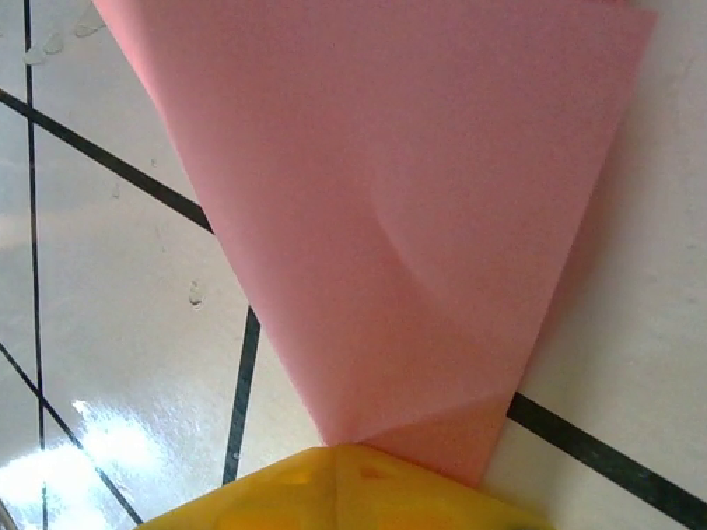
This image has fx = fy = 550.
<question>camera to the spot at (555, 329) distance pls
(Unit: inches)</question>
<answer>~2.6 inches.</answer>
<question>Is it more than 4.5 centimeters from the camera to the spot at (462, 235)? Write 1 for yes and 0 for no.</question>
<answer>1</answer>
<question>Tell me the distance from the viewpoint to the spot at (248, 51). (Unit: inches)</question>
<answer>~3.3 inches.</answer>
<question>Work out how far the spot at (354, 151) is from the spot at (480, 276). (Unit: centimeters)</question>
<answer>~2.4 centimeters.</answer>
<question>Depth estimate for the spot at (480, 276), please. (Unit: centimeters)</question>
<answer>~6.8 centimeters.</answer>
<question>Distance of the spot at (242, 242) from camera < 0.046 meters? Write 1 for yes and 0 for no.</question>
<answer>0</answer>
